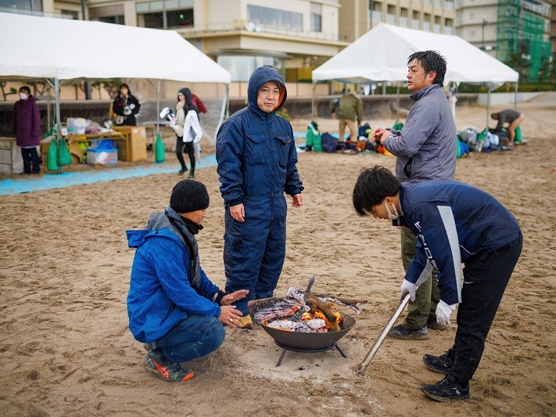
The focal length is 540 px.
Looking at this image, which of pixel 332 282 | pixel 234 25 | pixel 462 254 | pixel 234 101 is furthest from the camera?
pixel 234 25

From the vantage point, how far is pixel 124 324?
4.49 m

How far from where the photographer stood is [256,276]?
4.23 m

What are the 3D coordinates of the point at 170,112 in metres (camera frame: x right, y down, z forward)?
(-2.73, -2.44, 13.79)

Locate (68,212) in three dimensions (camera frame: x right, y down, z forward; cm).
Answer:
(-340, 6, 882)

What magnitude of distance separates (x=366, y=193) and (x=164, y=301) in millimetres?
1416

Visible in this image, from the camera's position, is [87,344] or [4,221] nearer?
[87,344]

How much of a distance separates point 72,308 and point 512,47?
6266 cm

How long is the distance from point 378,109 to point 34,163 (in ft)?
88.1

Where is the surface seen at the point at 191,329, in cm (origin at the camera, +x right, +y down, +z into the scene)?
(-55, 77, 346)

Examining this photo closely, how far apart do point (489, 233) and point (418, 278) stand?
60 centimetres

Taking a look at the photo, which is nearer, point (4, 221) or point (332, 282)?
point (332, 282)

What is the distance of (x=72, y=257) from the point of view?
638cm

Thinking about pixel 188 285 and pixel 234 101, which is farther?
pixel 234 101

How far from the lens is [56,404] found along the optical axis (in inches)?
128

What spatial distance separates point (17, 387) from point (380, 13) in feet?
172

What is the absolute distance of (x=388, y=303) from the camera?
4968 mm

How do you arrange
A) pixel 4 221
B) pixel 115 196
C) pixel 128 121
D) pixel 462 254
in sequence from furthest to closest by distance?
pixel 128 121, pixel 115 196, pixel 4 221, pixel 462 254

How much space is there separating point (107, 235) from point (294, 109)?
2553 centimetres

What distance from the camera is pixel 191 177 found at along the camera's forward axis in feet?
40.2

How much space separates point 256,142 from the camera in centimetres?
409

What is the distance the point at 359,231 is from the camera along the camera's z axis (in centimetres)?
763

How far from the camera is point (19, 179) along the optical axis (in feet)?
39.2
